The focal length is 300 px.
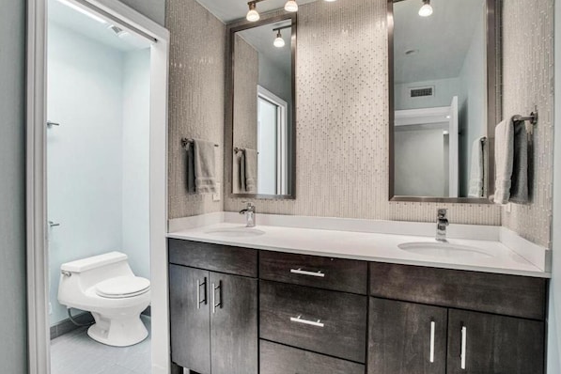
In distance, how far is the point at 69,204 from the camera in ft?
7.93

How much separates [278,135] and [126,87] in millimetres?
1598

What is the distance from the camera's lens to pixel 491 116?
1.64 metres

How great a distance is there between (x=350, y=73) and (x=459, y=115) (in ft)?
2.31

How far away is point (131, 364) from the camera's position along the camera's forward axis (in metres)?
2.04

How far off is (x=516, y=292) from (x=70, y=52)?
3.19m

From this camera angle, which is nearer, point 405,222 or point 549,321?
point 549,321

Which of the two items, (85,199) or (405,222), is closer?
(405,222)

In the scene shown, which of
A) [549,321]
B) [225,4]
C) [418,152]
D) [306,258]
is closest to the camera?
[549,321]

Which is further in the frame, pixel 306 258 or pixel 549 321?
pixel 306 258

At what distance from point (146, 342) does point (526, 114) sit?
2.76 metres

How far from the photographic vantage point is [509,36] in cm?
151

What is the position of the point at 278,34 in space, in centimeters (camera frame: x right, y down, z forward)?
(-1, -111, 220)

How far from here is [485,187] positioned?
1.65 m

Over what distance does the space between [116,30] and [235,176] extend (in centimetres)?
143

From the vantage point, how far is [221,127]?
235 centimetres

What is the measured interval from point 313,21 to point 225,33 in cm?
71

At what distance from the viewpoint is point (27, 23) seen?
4.02ft

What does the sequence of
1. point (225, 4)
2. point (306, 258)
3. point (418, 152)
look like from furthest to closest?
point (225, 4)
point (418, 152)
point (306, 258)

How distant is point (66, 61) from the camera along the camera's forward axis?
7.80 feet

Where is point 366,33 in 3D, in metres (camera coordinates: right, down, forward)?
(0.55, -0.98, 1.93)

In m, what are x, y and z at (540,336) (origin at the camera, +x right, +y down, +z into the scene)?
(0.94, 0.54, 1.09)

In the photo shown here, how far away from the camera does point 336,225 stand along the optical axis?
6.54ft
